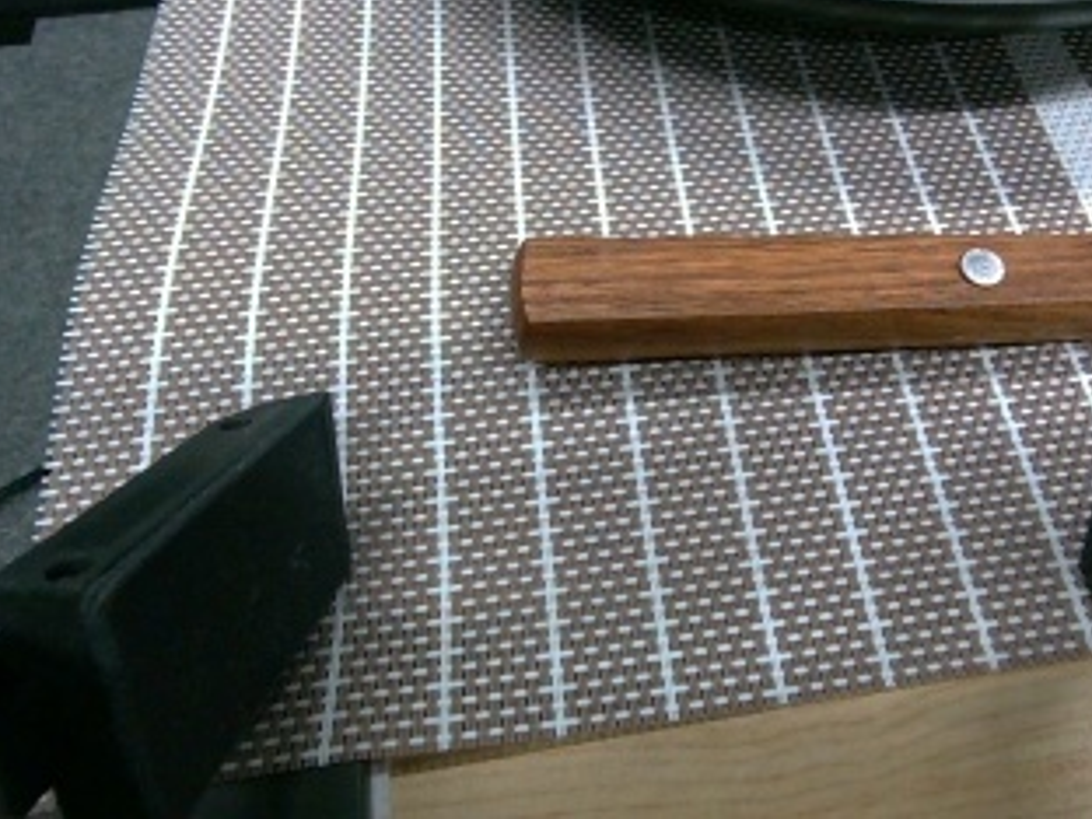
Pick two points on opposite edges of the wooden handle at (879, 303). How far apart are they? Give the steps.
Actual size ≈ 1.5 cm
Edge pixels: (879, 238), (880, 347)
Size in pixels = sqrt((880 - 879)^2 + (347 - 238)^2) = 109 px
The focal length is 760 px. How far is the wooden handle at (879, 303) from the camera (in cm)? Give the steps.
Distance = focal length * actual size / size in pixels = 760 * 1.5 / 109 = 10.5 cm
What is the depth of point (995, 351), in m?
0.108
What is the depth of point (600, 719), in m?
0.087
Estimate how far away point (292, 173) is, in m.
0.121
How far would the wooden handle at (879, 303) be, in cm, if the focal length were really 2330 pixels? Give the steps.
Distance = focal length * actual size / size in pixels = 2330 * 1.5 / 109 = 32.1 cm
